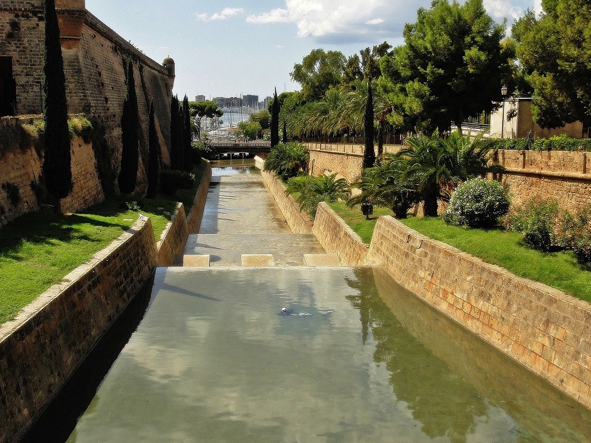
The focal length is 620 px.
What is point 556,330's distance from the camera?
967cm

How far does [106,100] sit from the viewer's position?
2708cm

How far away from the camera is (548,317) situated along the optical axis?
9882 mm

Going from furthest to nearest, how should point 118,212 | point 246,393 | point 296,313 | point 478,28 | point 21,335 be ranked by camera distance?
point 478,28
point 118,212
point 296,313
point 246,393
point 21,335

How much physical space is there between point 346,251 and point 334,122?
89.7 ft

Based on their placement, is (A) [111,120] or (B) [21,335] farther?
(A) [111,120]

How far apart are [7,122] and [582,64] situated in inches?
684

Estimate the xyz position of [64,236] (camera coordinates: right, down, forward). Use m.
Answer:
(-5.39, 0.34, 14.30)

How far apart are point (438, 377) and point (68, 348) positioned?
619 cm

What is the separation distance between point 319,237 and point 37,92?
12630mm

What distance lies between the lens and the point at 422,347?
11950 mm

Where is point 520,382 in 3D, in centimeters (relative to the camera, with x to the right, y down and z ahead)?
(359, 257, 1006)

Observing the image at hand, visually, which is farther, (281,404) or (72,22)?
(72,22)

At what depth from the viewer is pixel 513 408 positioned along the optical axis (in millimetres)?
9369

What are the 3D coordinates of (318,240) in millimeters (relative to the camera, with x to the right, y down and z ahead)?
(886, 764, 24663)

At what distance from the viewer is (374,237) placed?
60.7 ft

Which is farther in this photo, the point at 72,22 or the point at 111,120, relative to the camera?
the point at 111,120

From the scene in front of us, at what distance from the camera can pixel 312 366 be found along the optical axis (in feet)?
35.3

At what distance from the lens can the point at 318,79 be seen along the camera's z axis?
74.5 m

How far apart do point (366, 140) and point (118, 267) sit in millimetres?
15824

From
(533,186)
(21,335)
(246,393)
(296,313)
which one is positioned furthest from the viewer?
(533,186)

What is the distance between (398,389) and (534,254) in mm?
4291

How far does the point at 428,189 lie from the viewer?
18586 millimetres
